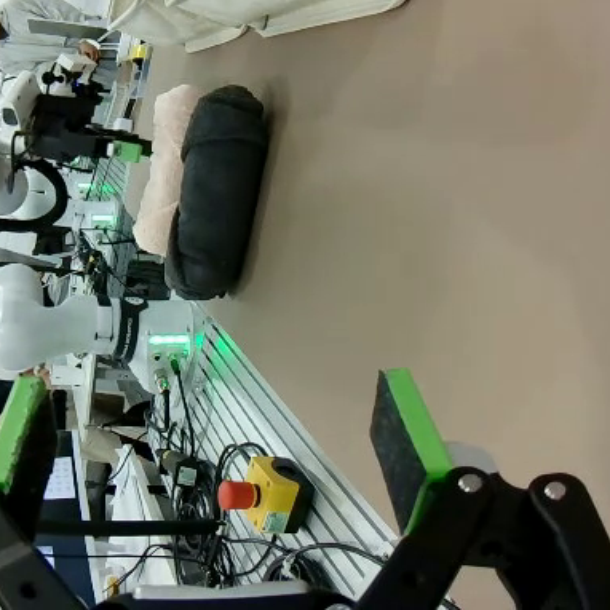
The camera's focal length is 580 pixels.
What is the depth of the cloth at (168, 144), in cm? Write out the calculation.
Actual size ≈ 21.4 cm
Edge pixels: (144, 250), (182, 85)
Size in pixels = sqrt((182 - 144)^2 + (250 - 85)^2) = 169 px
Depth = focal length * actual size / size in pixels = 580 * 21.4 / 169 = 73.4 cm
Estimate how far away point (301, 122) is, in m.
0.507
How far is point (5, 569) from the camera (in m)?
0.083
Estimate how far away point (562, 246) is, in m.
0.237
